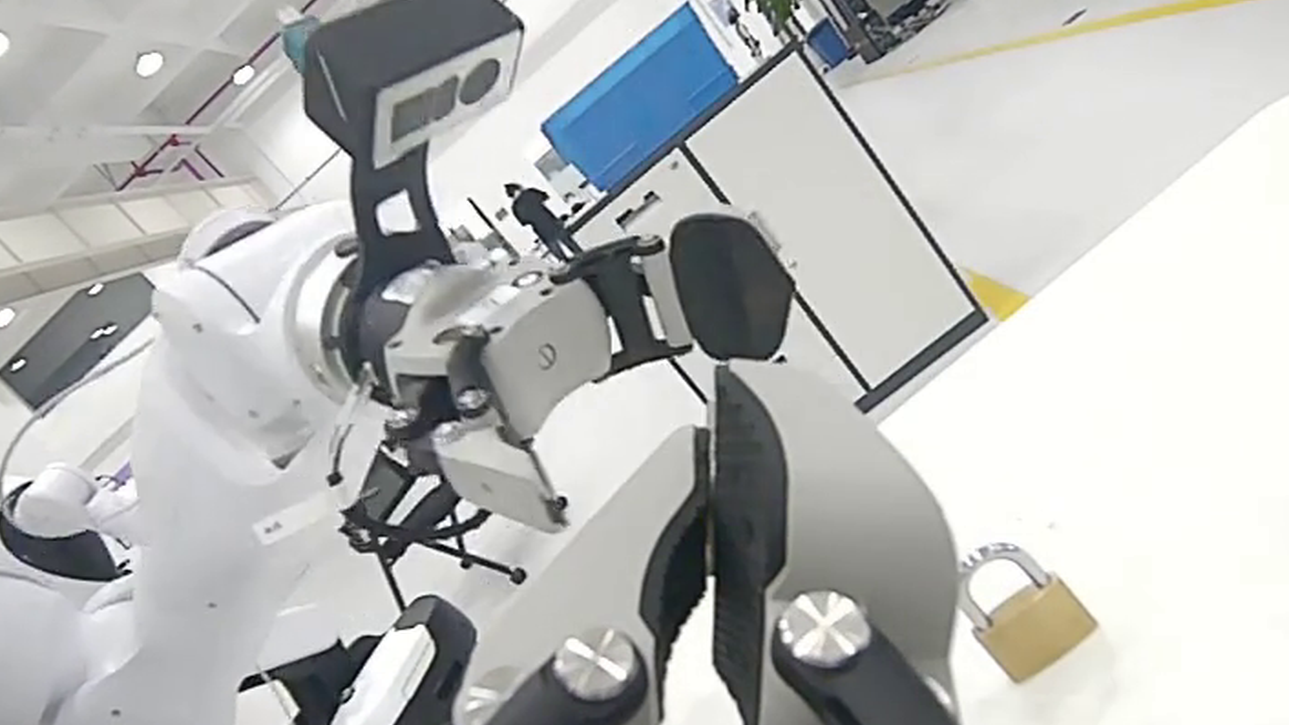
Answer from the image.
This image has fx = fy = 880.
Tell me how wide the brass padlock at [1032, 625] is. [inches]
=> 1.6 inches
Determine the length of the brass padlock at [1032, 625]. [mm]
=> 61 millimetres
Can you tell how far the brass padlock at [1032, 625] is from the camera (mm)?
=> 369 millimetres
